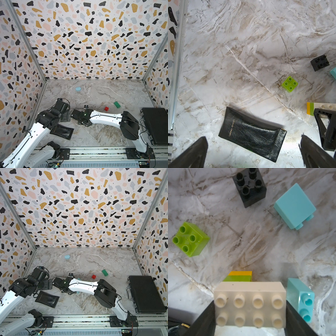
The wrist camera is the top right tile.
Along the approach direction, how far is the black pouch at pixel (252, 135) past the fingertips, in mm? Looks like 111 mm.
